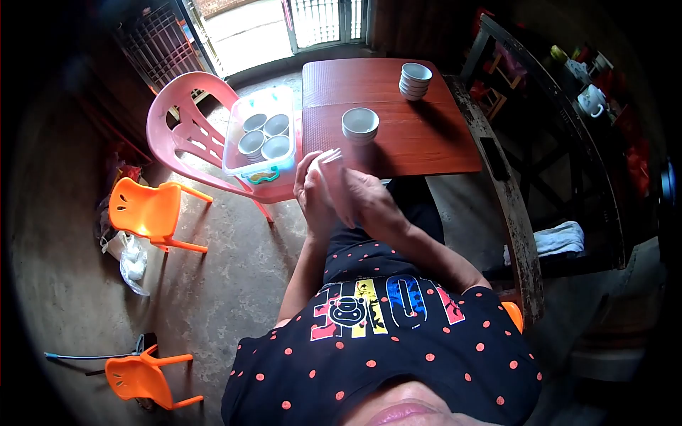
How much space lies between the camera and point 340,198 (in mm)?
299

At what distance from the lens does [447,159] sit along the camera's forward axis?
620 mm

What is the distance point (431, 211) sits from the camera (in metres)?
0.63

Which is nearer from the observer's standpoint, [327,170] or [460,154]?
[327,170]

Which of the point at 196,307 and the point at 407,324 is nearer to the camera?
the point at 407,324

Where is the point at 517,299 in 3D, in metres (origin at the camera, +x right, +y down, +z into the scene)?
(0.611, 0.302, 0.524)

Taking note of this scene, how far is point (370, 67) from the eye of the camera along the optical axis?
0.75 m

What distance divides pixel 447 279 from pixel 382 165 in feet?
1.30

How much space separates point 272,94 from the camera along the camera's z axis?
0.69 metres

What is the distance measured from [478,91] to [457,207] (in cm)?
98.7

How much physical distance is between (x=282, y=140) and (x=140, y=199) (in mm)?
1064

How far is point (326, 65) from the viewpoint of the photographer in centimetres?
74.5

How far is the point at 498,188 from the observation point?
0.63 meters

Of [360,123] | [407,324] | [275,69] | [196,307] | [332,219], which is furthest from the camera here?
[275,69]

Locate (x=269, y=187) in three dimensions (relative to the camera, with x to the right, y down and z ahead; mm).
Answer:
(-257, -86, 752)

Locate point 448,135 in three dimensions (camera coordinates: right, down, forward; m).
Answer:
(0.363, -0.257, 0.644)

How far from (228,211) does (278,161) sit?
0.80m

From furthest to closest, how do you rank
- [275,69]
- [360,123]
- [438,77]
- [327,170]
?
[275,69], [438,77], [360,123], [327,170]

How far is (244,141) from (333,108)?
32.6 centimetres

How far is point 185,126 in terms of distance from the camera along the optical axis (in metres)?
0.51

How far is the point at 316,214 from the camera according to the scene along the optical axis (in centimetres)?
34.1

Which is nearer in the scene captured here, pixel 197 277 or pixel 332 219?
pixel 332 219

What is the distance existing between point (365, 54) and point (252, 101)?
117.3 centimetres
